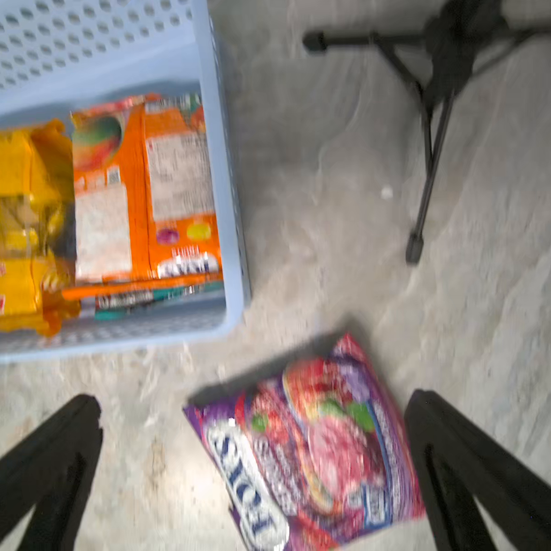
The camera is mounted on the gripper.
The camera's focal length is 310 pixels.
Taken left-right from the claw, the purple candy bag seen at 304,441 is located four centimetres to the right.
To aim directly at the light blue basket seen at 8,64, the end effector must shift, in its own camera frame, up.
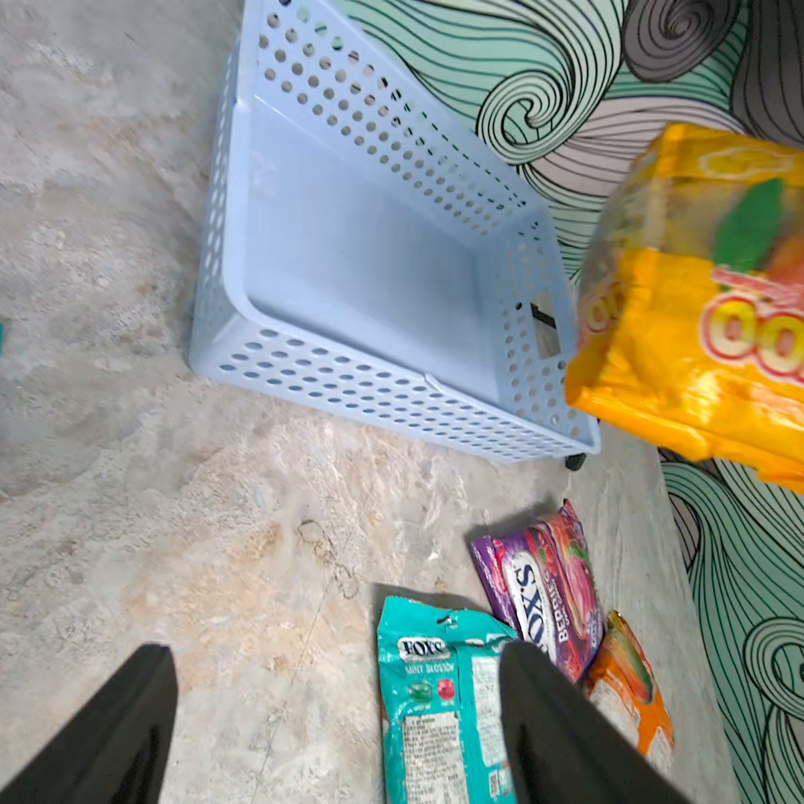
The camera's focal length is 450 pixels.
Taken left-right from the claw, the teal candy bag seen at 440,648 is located seven centimetres to the right.
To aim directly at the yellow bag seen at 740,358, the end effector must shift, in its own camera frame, up.
